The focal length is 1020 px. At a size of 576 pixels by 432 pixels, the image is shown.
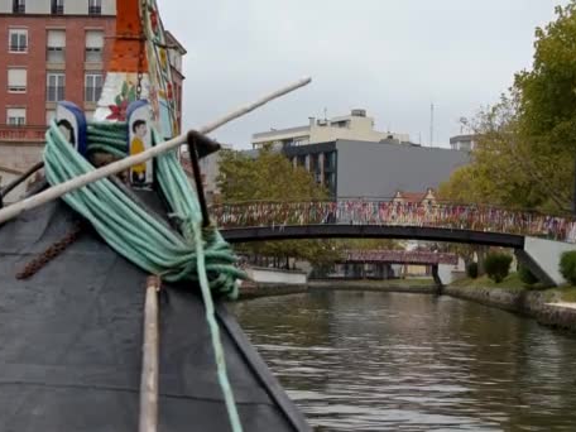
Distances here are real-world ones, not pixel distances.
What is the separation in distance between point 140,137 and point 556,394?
366 inches

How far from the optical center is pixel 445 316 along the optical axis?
29.0 m

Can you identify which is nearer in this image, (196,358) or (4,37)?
(196,358)

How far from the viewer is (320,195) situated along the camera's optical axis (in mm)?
55594

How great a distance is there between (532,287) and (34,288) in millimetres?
29230

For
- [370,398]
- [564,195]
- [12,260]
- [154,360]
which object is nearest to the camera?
[154,360]

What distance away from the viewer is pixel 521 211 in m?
29.6

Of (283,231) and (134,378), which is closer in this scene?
(134,378)

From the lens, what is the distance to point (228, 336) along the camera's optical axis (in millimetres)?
3506

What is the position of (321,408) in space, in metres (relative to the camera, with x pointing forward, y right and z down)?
(10.78, 0.35, 2.03)

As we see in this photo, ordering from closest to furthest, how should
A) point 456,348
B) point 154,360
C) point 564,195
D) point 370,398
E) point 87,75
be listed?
point 154,360 → point 370,398 → point 456,348 → point 564,195 → point 87,75

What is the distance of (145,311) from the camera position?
3316 millimetres

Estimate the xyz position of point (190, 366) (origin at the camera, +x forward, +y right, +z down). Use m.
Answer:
(3.34, -0.32, 0.49)

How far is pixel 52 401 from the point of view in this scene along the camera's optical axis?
3.20m

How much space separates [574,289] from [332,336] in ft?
29.0

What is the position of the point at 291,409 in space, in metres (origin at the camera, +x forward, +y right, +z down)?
(3.22, 0.01, 0.61)

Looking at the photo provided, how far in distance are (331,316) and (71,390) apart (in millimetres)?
24720

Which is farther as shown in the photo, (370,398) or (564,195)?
(564,195)

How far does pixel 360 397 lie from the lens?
38.5 ft

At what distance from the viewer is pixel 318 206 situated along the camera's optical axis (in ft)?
95.4

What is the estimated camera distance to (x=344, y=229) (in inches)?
1112

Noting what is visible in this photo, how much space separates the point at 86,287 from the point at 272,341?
49.5 ft

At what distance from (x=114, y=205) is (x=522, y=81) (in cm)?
2682
